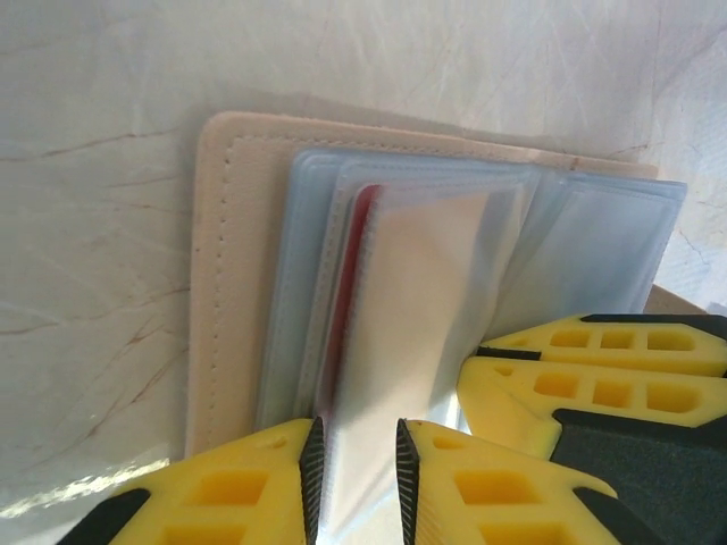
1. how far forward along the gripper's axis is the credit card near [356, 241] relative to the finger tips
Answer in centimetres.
~1.3 centimetres.
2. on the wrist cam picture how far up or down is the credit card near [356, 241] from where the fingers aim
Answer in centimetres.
Up: 4.0 centimetres.
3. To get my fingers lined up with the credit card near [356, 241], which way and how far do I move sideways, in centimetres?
Left: 0.1 centimetres.
